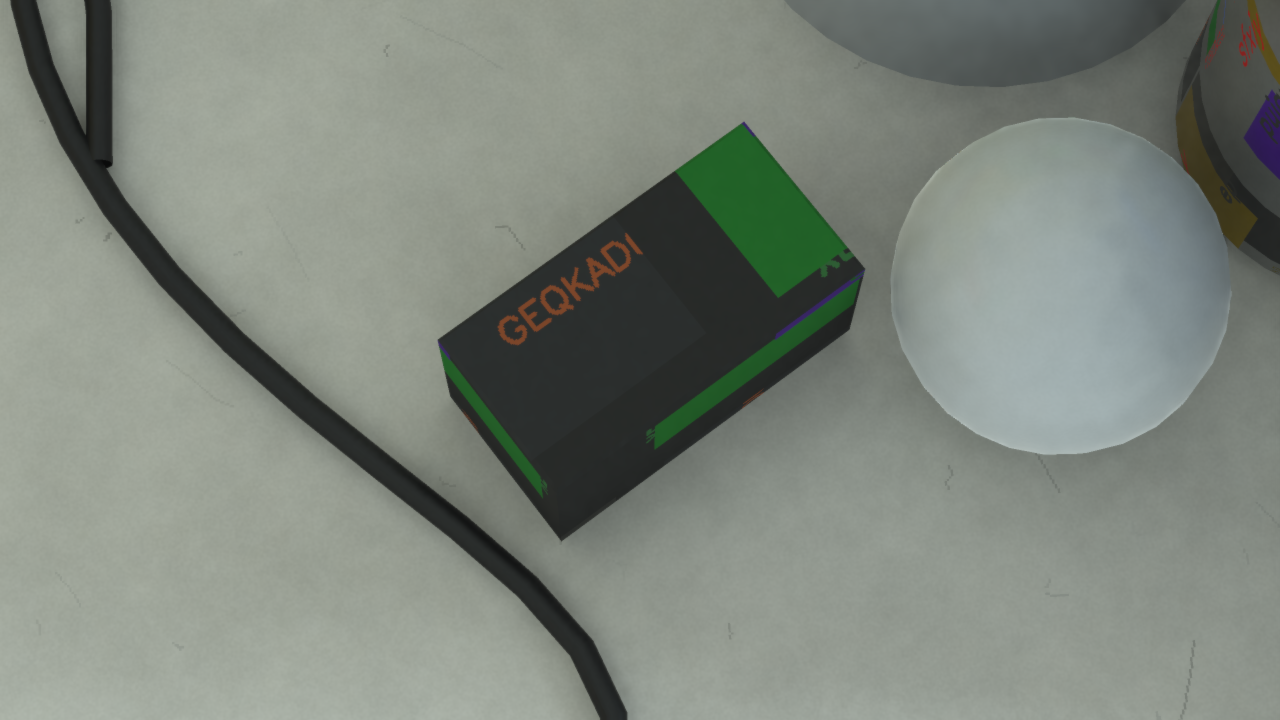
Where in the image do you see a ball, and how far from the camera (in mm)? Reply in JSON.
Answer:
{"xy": [1060, 286], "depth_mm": 514}

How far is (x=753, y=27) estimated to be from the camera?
1.965 ft

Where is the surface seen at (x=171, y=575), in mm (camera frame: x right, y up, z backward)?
(-96, -44, -564)

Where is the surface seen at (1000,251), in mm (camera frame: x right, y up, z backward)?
(68, 20, -518)

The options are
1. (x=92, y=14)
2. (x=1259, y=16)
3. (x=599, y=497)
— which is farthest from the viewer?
(x=92, y=14)

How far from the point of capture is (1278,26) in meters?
0.510

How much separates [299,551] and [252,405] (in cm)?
3.3

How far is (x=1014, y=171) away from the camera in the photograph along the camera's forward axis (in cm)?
52.4

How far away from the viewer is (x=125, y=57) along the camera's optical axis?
59.6 centimetres

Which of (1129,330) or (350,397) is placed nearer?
(1129,330)

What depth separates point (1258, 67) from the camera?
1.708 feet

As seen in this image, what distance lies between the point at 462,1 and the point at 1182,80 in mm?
155

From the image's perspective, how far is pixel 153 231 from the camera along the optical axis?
1.919 feet

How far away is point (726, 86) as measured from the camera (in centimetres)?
59.5

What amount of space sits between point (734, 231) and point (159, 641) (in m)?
0.143

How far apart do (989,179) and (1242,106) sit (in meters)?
0.053

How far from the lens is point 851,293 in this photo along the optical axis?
550mm
